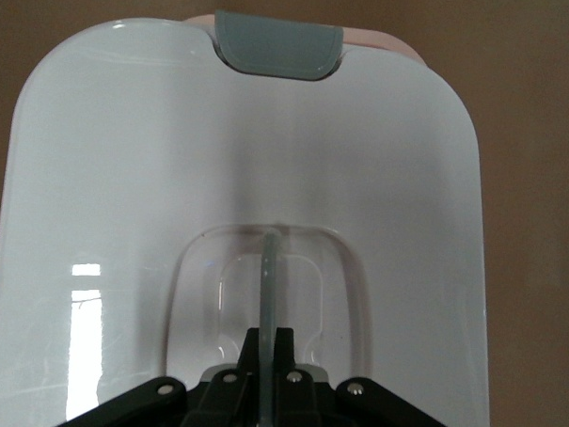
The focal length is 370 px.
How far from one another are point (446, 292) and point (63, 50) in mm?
217

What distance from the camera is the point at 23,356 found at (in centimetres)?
14.9

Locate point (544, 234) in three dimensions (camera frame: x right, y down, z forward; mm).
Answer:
(345, 28, 473)

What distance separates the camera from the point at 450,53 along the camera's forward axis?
17.76 inches

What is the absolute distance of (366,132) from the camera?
19.0 cm

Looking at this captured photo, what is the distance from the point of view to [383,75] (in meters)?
0.189

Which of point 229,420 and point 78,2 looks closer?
point 229,420

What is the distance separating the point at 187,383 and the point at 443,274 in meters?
0.137

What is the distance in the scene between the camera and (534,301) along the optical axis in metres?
0.471

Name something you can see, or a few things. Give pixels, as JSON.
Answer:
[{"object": "clear recessed handle", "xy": [268, 264]}]

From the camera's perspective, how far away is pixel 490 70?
0.461 m

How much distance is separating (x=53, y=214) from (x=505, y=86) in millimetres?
521

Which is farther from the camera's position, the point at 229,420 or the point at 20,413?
the point at 20,413

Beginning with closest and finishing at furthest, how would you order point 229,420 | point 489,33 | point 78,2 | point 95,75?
point 229,420
point 95,75
point 78,2
point 489,33

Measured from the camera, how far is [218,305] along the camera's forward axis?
0.179 m

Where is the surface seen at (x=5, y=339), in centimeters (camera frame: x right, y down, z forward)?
(-11.1, 5.0, 14.6)

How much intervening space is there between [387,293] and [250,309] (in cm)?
6.9

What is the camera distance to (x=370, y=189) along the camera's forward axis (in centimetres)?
19.0
